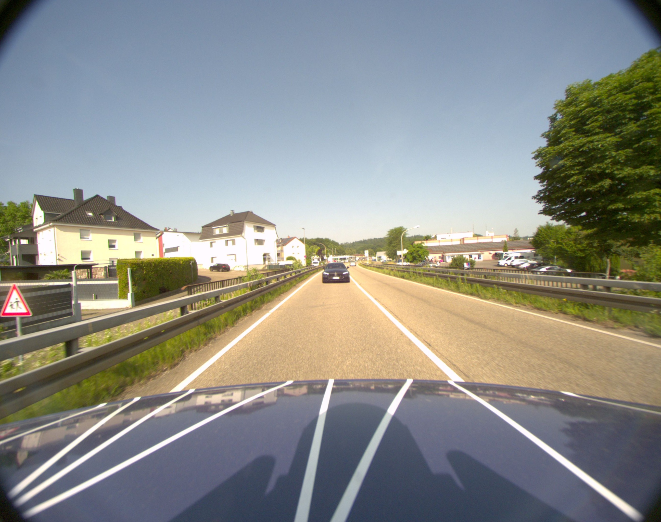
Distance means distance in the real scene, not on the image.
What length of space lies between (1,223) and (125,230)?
31.1m

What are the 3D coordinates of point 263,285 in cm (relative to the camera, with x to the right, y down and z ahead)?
(-282, 89, 956)

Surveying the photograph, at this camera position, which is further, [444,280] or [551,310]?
[444,280]

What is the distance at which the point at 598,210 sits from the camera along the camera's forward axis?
1108 cm

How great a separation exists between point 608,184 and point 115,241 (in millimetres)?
48513

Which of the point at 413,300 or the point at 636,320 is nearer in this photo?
the point at 636,320

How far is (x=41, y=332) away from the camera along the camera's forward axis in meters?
11.7

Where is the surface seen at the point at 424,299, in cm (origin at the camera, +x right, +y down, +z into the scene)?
(419, 161, 1044)

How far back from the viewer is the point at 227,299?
291 inches

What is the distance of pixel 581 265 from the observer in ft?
99.9

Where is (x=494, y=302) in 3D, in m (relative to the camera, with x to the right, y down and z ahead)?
(5.86, 1.41, 8.38)

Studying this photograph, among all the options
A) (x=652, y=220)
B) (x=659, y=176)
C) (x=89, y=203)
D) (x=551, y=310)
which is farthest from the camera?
(x=89, y=203)

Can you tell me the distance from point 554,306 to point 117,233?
44883 mm

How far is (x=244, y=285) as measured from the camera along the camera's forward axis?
9.57 m

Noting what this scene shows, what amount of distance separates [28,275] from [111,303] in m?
13.0

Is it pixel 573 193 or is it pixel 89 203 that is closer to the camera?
pixel 573 193

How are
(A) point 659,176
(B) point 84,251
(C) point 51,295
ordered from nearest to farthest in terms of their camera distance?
(A) point 659,176 → (C) point 51,295 → (B) point 84,251

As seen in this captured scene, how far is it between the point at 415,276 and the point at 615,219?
404 inches

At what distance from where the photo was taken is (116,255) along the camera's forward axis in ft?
106

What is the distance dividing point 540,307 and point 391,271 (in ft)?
57.6

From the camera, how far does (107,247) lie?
31.5 metres

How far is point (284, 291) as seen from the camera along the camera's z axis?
38.9ft

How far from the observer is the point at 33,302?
11.5m
